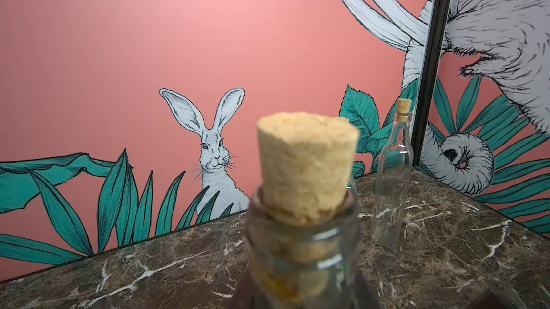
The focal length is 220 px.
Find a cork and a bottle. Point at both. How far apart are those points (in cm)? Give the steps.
Cork: pixel (404, 103), depth ≈ 37.3 cm
Bottle: pixel (396, 156), depth ≈ 38.5 cm
Gap in the image plane ≈ 8.6 cm
Depth gap = 38.5 − 37.3 = 1.2 cm
Distance = √(gap in the image plane² + depth gap²) = √(8.6² + 1.2²) = 8.7 cm
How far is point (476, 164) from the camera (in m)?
0.64
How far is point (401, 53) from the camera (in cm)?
67.5
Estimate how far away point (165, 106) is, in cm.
44.4
